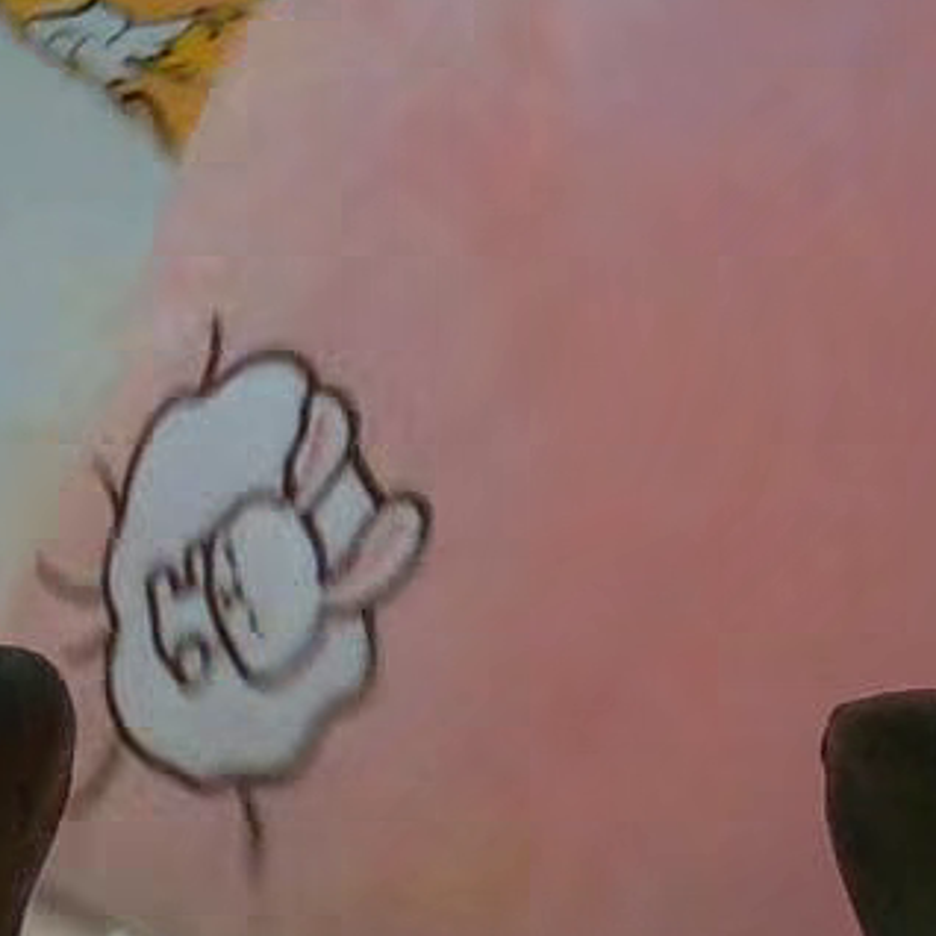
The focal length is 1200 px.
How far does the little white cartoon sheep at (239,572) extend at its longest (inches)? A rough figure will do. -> I'd say 3 in.
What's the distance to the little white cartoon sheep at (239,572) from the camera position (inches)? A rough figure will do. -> Its depth is about 9 in.
